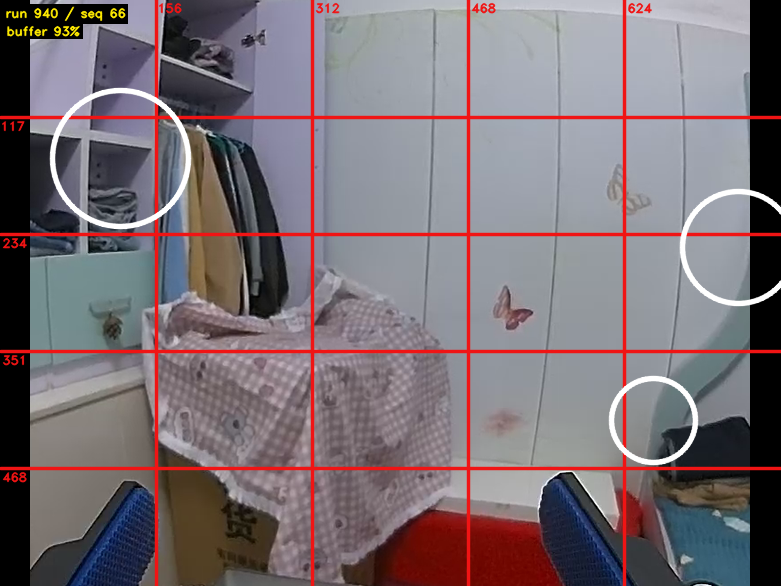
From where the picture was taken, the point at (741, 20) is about 1.38 m away.
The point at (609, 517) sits 1.30 m from the camera.
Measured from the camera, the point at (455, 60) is 1.68 m away.
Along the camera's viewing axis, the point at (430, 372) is 1.56 m out.
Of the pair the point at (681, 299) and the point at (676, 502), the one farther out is the point at (681, 299).
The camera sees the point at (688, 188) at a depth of 1.49 m.
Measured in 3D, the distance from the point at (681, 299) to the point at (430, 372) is 0.81 m.
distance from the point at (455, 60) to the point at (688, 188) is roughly 0.83 m
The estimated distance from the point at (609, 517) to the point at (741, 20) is 1.62 m.
